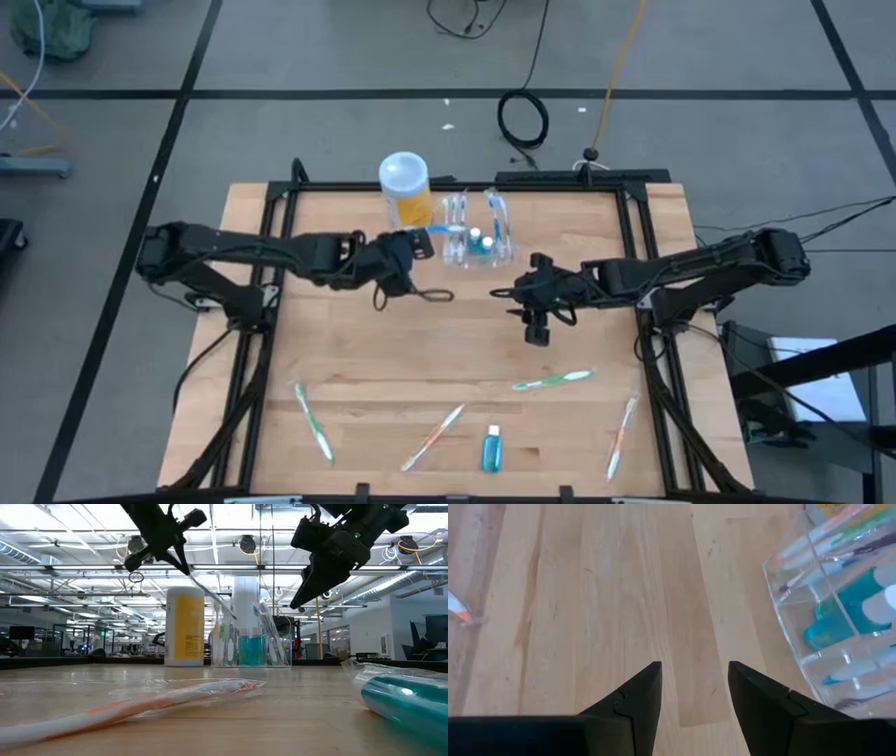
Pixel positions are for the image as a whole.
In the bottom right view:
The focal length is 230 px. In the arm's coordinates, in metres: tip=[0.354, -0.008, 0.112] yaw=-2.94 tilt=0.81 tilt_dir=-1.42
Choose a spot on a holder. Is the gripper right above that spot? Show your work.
Holder: at (840, 624)
Going straight down, the gripper lands at: (679, 702)
Gap right in the picture ≈ 0.139 m
Gap up in the picture ≈ 0.060 m
Picture right, in the arm's axes = (cos(yaw), sin(yaw)) = (cos(-2.94), sin(-2.94)) = (-0.980, -0.200)
Picture up, in the arm's axes = (-sin(yaw), cos(yaw)) = (0.200, -0.980)
Move = gap right × picture right + gap up × picture up = 0.139 × (-0.980, -0.200) + 0.060 × (0.200, -0.980) = (-0.124, -0.087) m
Target = tip + move = (0.354, -0.008) + (-0.124, -0.087) = (0.230, -0.095) m
Distance to move = √((-0.124)² + (-0.087)²) = 0.151 m
Lined up (within 0.02 m)? 0.151 ≥ 0.02, so no
